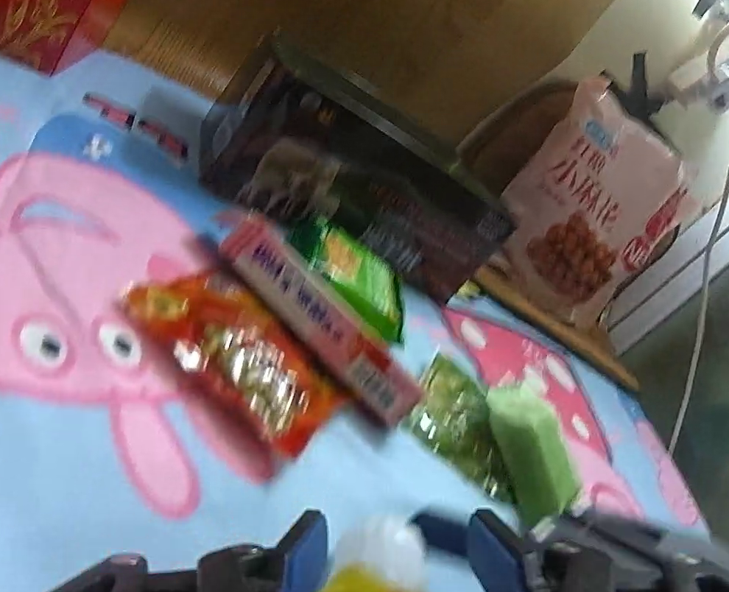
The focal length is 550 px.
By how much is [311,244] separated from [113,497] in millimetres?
181

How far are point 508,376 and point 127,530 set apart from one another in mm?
307

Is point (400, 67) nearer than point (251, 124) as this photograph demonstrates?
No

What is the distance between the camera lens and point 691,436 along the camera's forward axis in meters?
0.637

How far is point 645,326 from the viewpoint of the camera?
73.9cm

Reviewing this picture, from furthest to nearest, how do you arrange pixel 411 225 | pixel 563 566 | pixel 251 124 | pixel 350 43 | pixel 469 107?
pixel 469 107
pixel 350 43
pixel 411 225
pixel 251 124
pixel 563 566

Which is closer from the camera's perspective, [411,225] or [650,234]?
[411,225]

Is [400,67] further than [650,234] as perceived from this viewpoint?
No

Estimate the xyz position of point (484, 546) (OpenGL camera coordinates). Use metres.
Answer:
(0.029, -0.060, -0.120)

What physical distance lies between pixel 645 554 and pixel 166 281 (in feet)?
0.713

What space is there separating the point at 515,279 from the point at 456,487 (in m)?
0.351

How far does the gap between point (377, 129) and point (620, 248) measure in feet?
1.207

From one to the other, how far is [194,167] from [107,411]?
0.192 metres

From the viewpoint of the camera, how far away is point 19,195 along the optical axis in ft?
0.640

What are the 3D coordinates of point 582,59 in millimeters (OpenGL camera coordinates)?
(221, 261, -513)

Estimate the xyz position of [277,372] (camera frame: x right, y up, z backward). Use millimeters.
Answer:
(-33, -28, -207)

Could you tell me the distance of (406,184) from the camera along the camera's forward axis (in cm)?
32.9

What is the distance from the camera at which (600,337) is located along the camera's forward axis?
0.677m

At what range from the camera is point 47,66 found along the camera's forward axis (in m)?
0.281

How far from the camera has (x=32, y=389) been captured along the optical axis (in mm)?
144

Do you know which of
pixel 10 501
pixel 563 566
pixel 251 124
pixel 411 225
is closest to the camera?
pixel 563 566

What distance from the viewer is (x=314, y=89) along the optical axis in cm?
27.8

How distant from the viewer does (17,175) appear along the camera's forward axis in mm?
202
